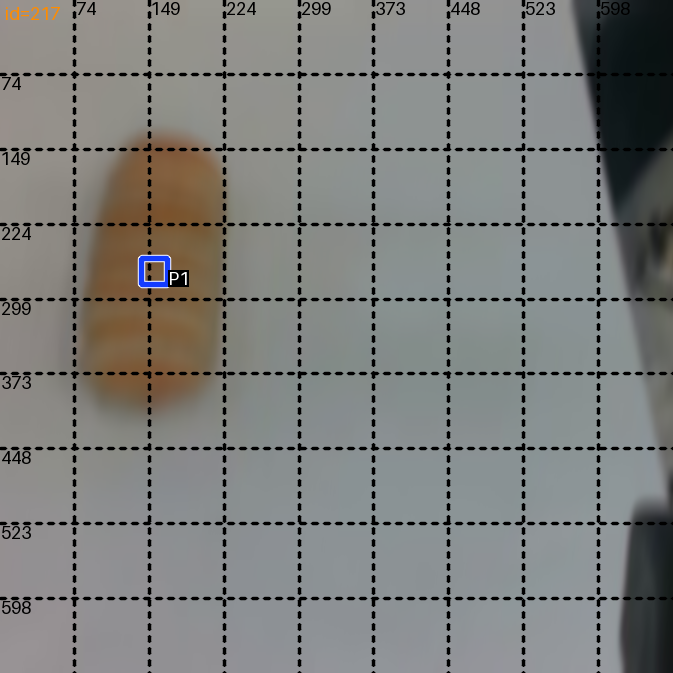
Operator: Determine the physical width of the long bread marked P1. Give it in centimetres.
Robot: 6.3
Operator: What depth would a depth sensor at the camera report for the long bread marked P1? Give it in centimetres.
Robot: 47.0
